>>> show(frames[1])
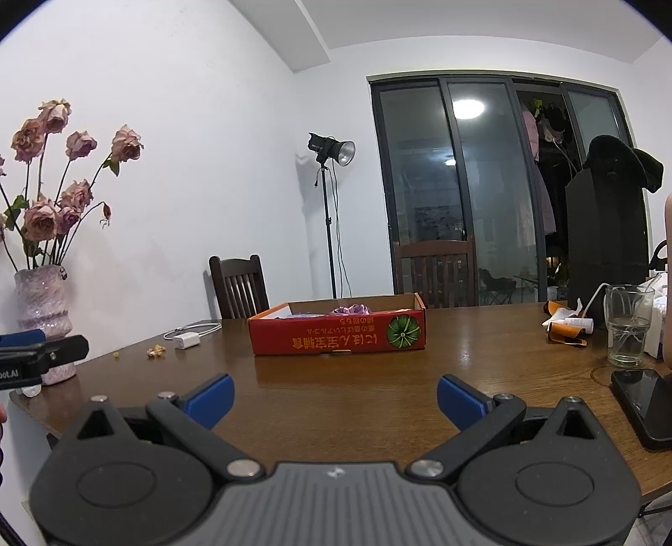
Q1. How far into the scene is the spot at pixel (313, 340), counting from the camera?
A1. 56.4 cm.

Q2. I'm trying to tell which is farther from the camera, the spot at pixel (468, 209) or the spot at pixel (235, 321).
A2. The spot at pixel (468, 209).

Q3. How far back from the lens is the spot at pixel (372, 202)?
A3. 213.9 cm.

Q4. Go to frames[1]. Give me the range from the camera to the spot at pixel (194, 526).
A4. 3.6 cm.

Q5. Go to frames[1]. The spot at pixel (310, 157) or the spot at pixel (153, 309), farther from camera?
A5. The spot at pixel (310, 157).

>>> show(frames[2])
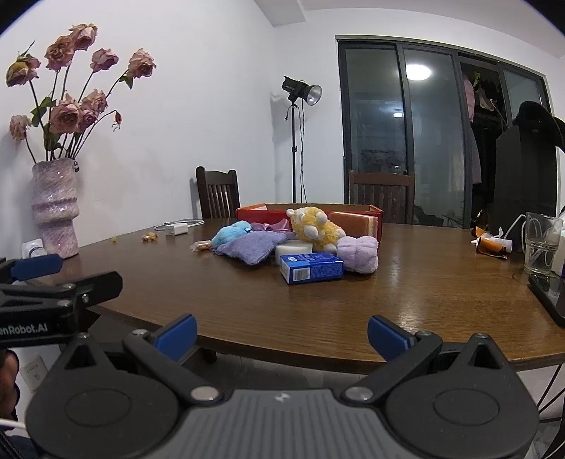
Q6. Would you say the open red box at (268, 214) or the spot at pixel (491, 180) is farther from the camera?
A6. The spot at pixel (491, 180).

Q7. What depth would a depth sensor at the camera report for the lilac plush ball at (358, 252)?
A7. 33.6 cm.

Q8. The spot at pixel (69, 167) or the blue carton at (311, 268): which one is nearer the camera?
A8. The blue carton at (311, 268).

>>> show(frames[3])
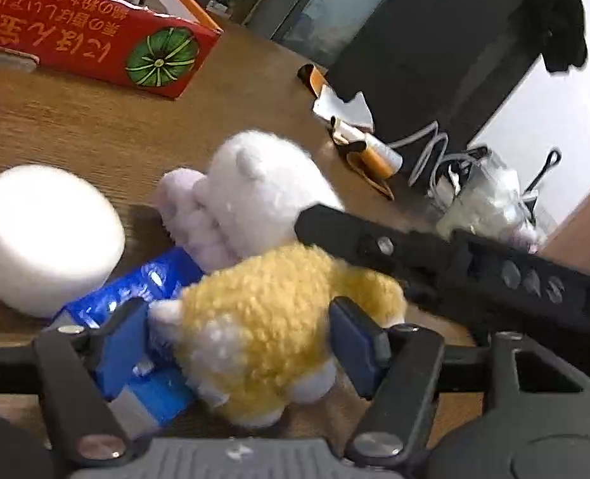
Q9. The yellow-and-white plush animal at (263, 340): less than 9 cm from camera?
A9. No.

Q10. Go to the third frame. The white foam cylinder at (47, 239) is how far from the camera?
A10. 15.6 cm.

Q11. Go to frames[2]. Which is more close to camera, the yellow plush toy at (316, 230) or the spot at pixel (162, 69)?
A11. The yellow plush toy at (316, 230).

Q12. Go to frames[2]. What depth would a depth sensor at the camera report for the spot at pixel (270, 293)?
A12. 30.5 cm.

